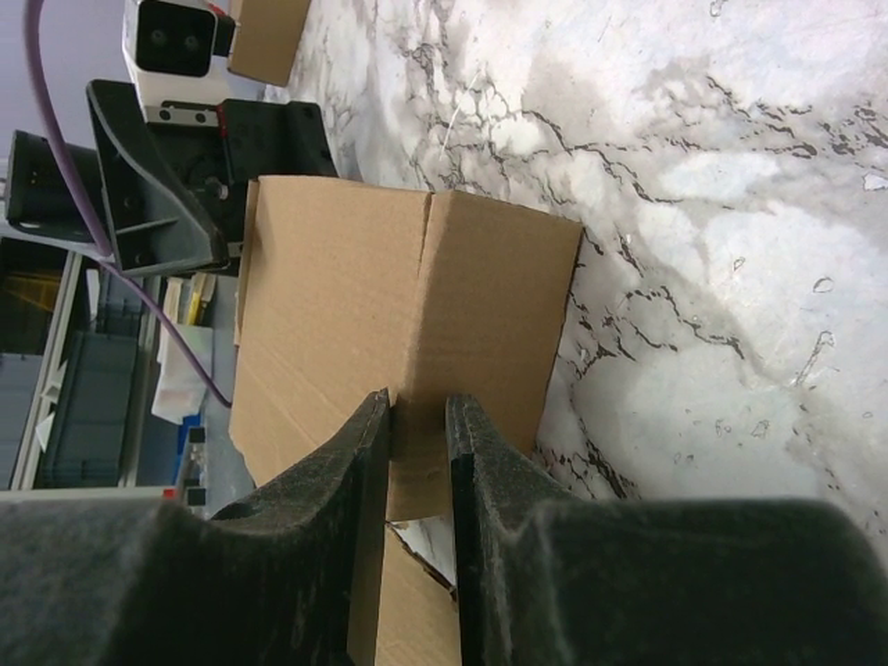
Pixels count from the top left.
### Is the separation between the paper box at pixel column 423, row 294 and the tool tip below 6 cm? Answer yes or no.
yes

